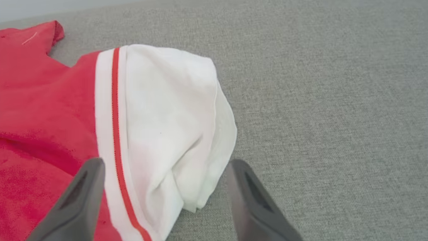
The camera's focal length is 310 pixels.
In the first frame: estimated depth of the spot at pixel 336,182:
7.3 inches
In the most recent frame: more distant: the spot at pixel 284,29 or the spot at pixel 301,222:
the spot at pixel 284,29
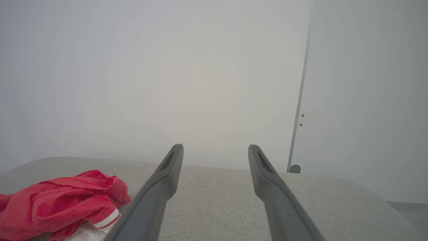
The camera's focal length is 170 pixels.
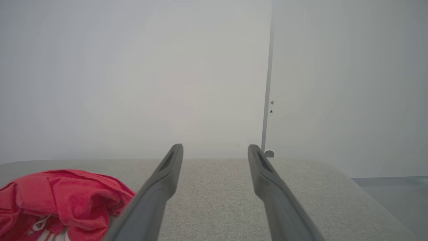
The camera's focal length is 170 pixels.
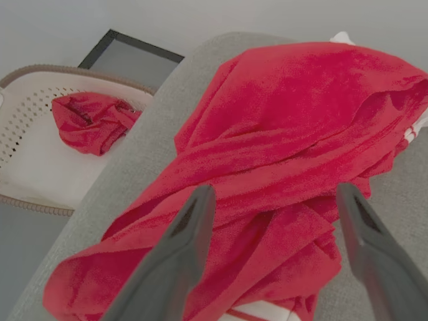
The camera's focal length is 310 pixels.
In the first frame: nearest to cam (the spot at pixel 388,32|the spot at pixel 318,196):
the spot at pixel 318,196
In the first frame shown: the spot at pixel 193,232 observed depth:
6.5 inches
